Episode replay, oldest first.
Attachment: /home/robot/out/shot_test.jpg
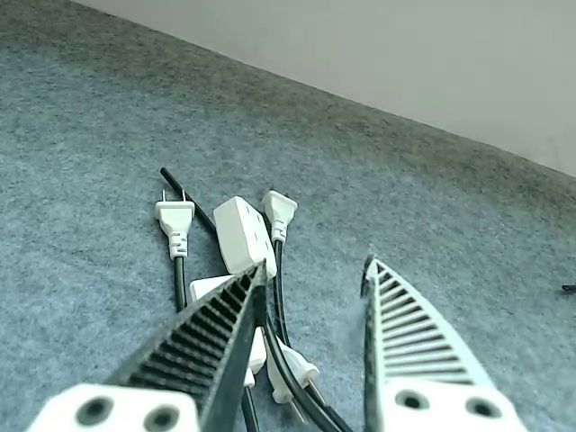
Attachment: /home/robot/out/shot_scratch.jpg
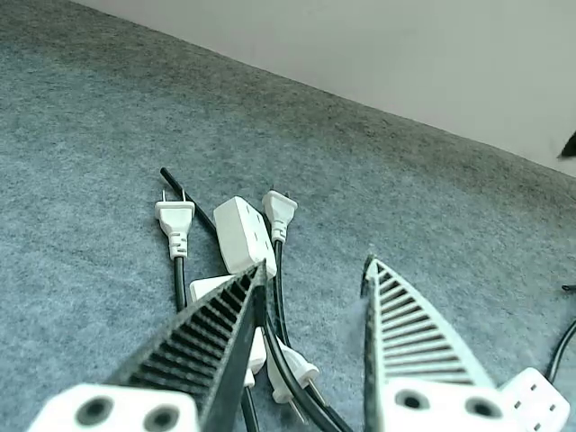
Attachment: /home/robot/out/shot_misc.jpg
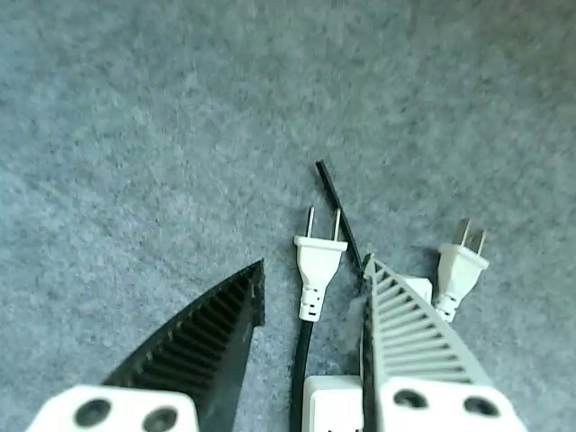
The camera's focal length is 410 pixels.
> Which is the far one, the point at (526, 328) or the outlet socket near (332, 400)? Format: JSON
{"result": "point at (526, 328)"}
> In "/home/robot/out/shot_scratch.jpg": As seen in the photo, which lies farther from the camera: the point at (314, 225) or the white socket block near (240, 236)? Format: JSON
{"result": "point at (314, 225)"}
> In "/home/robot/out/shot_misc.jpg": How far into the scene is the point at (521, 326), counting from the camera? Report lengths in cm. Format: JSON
{"result_cm": 20.4}
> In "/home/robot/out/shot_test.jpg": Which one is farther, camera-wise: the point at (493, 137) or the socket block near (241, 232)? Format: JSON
{"result": "point at (493, 137)"}
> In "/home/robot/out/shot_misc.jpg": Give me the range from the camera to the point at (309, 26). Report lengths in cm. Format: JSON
{"result_cm": 19.7}
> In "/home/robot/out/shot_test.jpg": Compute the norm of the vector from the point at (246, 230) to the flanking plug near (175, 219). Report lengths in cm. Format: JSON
{"result_cm": 4.5}
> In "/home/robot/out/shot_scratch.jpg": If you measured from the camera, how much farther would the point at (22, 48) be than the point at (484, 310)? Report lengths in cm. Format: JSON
{"result_cm": 6.8}
